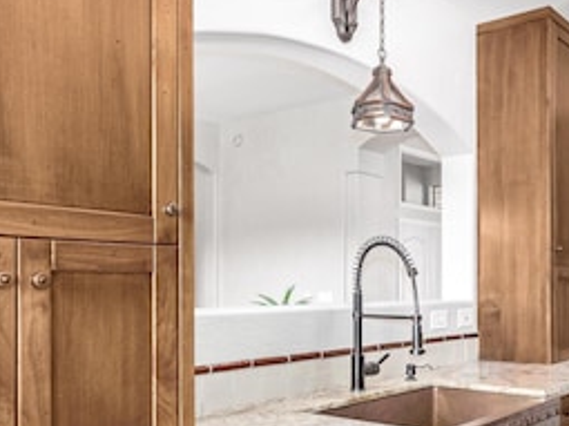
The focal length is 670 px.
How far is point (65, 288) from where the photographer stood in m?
1.34

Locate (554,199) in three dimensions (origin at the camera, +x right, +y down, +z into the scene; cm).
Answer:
(120, -7, 285)

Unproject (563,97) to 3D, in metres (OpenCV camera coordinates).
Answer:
(1.29, -0.54, 2.99)

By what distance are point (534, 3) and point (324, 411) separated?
3.22 metres

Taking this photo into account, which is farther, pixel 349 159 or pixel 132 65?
pixel 349 159

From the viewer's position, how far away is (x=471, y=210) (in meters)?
3.30

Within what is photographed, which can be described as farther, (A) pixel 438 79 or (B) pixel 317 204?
(B) pixel 317 204

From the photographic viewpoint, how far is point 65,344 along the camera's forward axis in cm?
133

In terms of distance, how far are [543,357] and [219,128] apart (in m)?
4.56

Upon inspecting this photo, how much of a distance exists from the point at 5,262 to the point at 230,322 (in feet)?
2.88

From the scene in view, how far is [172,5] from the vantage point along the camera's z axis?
1566mm

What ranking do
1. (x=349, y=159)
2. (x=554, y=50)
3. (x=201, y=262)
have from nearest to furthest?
(x=554, y=50) < (x=349, y=159) < (x=201, y=262)

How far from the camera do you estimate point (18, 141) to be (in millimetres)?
1317

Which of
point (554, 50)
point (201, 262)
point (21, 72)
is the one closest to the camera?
point (21, 72)

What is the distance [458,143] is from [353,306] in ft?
4.27

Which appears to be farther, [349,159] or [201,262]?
[201,262]

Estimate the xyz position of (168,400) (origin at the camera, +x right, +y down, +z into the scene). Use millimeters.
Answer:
(-236, 399, 1462)

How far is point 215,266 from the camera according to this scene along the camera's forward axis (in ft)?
22.0

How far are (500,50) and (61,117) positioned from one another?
227 cm

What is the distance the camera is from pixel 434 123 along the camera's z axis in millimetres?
3126

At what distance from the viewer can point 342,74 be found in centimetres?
273

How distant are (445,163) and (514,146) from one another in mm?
489

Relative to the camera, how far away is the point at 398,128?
2492 mm
